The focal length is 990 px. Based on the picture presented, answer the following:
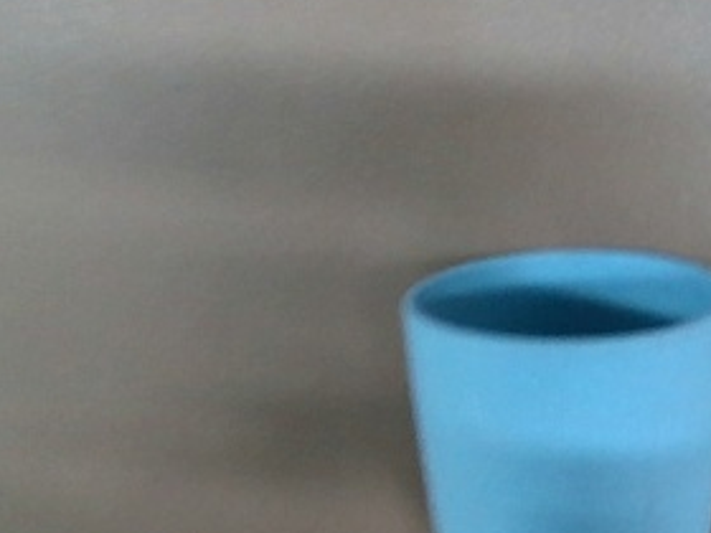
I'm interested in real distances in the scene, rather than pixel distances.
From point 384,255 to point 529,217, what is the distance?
0.141 feet

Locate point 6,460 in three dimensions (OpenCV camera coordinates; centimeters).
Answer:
(-11.3, 6.4, 33.5)

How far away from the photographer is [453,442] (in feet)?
0.728

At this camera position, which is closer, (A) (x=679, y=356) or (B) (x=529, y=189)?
(A) (x=679, y=356)

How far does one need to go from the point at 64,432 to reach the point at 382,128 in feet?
0.476

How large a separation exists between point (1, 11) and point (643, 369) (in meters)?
0.217

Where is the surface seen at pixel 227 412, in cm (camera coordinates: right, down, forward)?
(-3.8, 4.5, 30.6)

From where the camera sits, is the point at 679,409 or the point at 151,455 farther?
the point at 151,455

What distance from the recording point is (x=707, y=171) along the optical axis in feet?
0.816

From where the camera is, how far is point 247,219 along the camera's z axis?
0.959 feet

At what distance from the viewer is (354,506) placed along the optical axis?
0.299 metres

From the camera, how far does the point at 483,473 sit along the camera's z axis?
0.712 ft

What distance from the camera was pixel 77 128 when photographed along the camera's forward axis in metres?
0.304

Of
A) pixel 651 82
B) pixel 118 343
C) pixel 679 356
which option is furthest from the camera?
pixel 118 343

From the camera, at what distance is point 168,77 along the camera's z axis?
29.2cm

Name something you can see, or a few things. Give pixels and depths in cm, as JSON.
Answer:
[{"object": "cup", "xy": [572, 478], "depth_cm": 20.7}]

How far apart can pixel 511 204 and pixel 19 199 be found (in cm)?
15.3

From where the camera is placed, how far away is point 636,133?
253 millimetres
